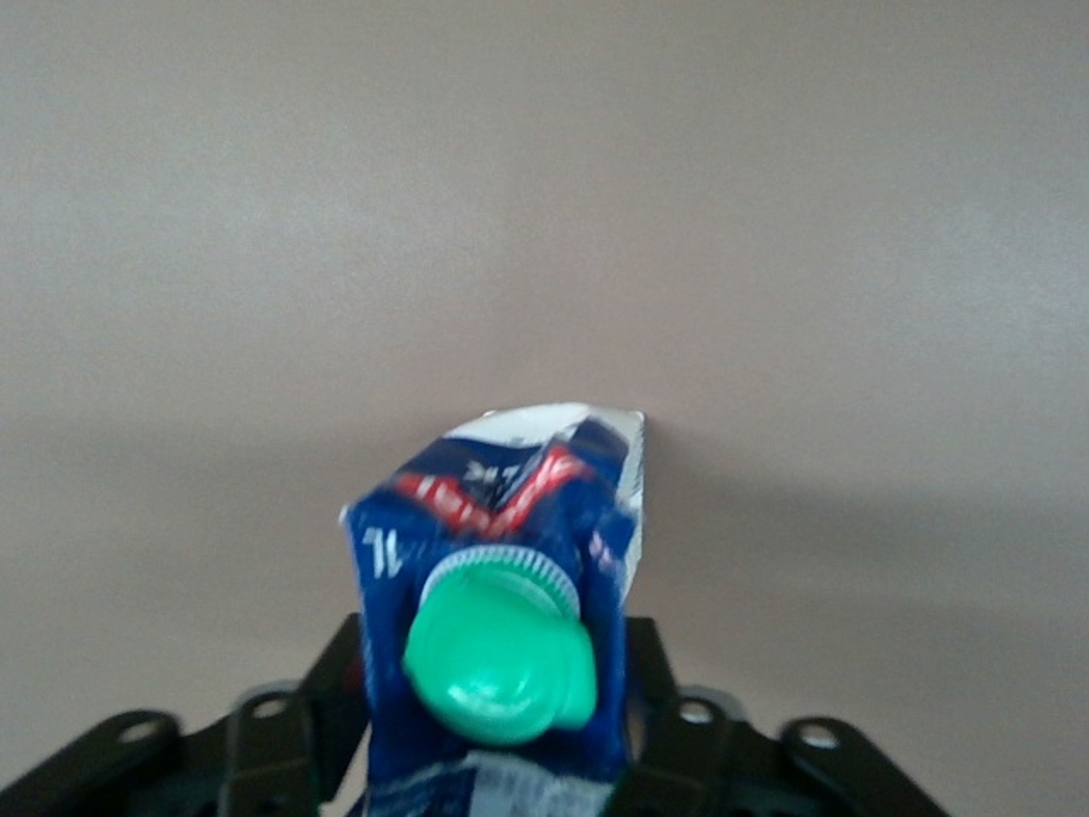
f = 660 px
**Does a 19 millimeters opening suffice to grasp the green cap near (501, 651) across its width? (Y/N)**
N

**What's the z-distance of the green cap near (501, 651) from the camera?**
126 millimeters

